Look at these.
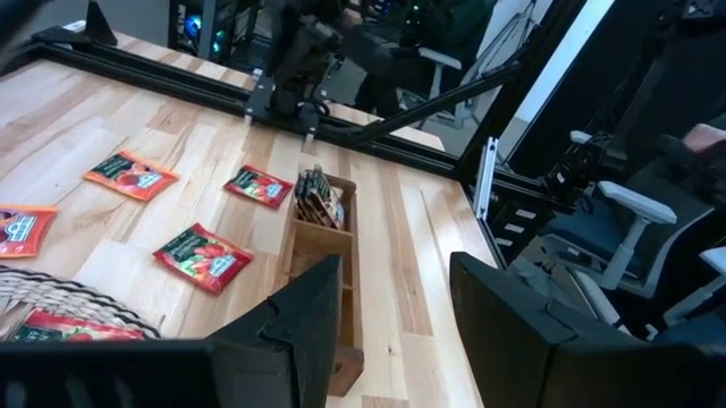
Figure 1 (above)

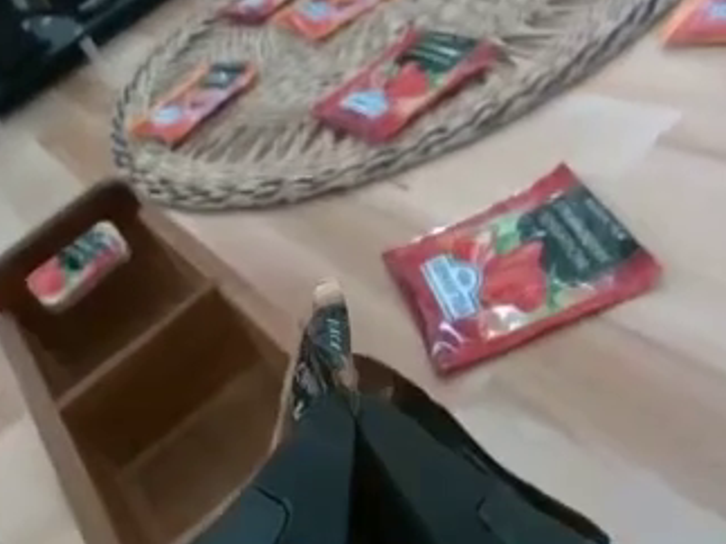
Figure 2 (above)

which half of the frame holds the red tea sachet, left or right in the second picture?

Right

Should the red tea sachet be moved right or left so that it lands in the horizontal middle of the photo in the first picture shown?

Right

